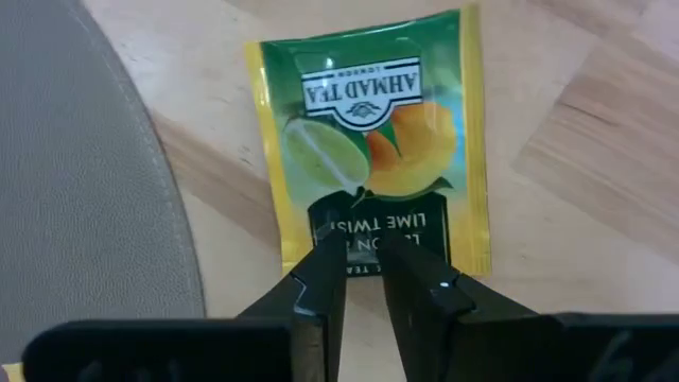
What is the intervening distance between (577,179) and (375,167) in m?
0.057

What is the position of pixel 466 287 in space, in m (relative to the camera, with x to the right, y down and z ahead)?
(0.026, 0.020, 0.069)

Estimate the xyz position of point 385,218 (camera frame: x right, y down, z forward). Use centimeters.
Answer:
(1.5, 0.9, 10.5)

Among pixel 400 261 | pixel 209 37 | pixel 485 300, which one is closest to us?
pixel 485 300

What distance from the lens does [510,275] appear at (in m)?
0.103

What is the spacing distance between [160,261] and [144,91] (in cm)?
6.2

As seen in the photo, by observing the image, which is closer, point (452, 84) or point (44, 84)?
point (452, 84)

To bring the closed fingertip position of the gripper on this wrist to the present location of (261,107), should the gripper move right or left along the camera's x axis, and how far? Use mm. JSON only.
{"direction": "left", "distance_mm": 34}

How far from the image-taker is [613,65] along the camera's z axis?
0.298 feet

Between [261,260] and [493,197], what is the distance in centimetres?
7.8

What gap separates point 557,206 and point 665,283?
35mm

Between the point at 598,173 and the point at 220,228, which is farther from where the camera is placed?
the point at 220,228

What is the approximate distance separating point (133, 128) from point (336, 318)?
10.3 cm

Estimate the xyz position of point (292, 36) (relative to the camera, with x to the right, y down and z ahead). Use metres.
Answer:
(-0.014, -0.048, 0.109)

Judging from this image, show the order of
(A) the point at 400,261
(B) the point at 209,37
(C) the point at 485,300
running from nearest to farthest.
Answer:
(C) the point at 485,300 → (A) the point at 400,261 → (B) the point at 209,37

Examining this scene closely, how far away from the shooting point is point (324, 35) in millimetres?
102

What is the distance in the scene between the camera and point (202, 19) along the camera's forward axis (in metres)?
0.114

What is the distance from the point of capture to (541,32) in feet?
0.307

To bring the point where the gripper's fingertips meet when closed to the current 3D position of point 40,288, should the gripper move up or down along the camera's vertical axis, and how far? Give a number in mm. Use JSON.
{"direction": "down", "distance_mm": 23}

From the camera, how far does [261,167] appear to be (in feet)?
0.381

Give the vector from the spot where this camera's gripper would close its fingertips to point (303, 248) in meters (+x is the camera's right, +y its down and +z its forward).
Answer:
(-0.021, 0.001, 0.003)

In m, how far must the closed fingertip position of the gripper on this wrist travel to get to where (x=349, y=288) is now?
0.017

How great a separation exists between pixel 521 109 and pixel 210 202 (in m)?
0.104

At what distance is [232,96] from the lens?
11.5 cm

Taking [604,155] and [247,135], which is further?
[247,135]

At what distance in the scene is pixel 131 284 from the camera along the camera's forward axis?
0.133 metres

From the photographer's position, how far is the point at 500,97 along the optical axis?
9.8 cm
